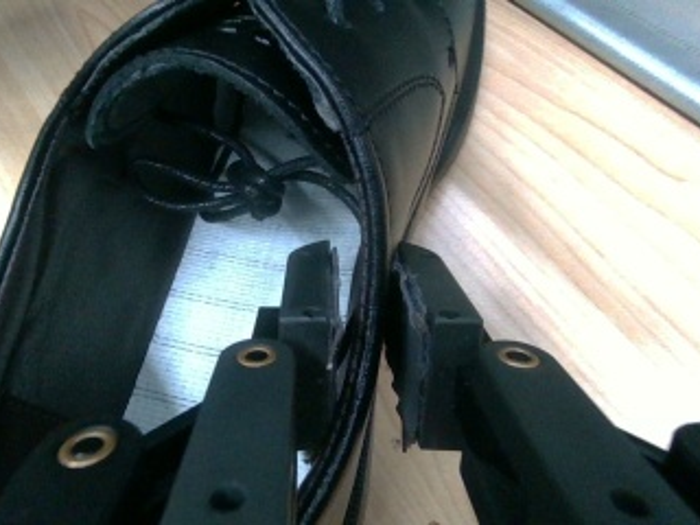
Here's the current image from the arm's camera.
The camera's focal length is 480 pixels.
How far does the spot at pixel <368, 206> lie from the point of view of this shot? 8.6 centimetres.
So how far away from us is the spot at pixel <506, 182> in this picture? 18.4 centimetres.
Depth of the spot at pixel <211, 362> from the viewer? 16.3 centimetres.
